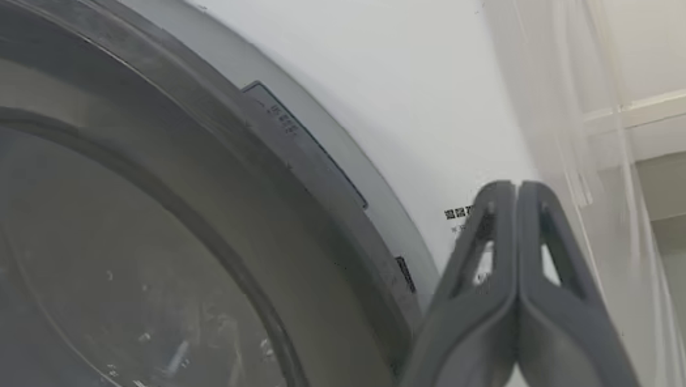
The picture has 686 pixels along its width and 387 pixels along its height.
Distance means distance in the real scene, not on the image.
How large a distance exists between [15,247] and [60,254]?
3.5 cm

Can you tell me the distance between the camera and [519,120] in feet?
0.77

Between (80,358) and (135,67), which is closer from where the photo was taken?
(135,67)

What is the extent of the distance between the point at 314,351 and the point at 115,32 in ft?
0.48

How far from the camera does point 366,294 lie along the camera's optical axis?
253 mm

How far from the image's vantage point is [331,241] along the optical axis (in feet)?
0.81

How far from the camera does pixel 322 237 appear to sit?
0.808 ft

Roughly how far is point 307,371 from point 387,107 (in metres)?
0.12

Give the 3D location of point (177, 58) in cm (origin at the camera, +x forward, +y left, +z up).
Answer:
(24.8, 6.0, 5.0)

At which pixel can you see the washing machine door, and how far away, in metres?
[51,280], 0.464 metres

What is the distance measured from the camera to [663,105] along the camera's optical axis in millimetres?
927

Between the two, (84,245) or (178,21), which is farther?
(84,245)

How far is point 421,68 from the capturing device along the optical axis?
0.24m

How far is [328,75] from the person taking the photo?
257 millimetres

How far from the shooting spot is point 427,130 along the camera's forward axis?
250 mm

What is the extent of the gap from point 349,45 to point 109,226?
225mm

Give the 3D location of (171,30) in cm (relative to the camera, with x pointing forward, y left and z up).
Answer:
(25.7, 6.5, 6.3)
